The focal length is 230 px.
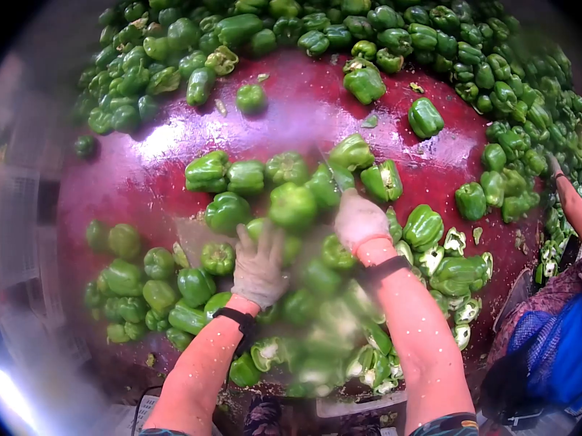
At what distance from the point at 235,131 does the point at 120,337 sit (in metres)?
0.64

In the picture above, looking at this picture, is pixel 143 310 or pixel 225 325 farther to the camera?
pixel 143 310

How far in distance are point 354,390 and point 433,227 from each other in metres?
0.48

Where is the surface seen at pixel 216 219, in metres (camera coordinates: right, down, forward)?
(-0.135, 0.002, 0.389)

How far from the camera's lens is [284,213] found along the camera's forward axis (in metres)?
0.40

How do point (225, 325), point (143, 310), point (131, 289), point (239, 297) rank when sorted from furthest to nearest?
1. point (143, 310)
2. point (131, 289)
3. point (239, 297)
4. point (225, 325)

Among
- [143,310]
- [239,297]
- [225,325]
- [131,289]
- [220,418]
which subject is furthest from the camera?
[220,418]

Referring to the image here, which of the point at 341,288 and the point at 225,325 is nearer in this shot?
the point at 225,325

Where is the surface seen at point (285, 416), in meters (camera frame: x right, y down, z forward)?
(-0.037, 0.932, 0.747)

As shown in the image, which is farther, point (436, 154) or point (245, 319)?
point (436, 154)

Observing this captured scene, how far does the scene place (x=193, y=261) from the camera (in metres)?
0.48

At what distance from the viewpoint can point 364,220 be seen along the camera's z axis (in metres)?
0.33

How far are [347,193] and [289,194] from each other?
102 mm

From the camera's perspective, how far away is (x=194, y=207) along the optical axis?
47.7cm

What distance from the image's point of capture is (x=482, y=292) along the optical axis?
0.44 meters

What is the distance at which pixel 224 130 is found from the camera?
477 mm

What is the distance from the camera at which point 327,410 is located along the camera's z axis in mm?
508

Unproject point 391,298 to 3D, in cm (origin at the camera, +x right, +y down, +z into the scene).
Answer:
(12.5, 9.9, 24.6)

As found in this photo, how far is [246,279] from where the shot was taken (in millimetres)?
382

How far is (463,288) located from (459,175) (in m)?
0.29

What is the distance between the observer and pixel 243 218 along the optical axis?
1.357ft

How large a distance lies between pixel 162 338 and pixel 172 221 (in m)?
0.33

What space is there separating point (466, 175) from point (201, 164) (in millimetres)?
647
